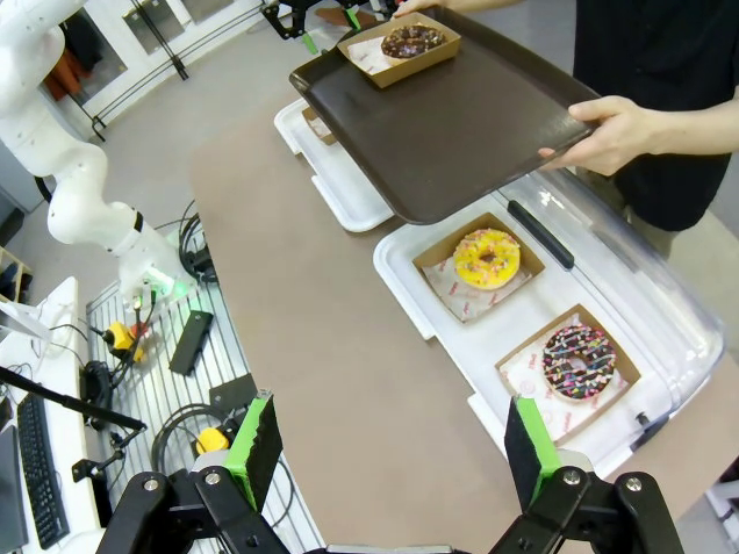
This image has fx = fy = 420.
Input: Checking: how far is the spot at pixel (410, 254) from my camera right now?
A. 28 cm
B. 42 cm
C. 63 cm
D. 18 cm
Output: C. 63 cm
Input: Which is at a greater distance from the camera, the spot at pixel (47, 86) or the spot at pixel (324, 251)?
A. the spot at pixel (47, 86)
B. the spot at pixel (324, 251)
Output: A. the spot at pixel (47, 86)
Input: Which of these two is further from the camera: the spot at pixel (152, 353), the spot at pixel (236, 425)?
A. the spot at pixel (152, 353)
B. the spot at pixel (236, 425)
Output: A. the spot at pixel (152, 353)
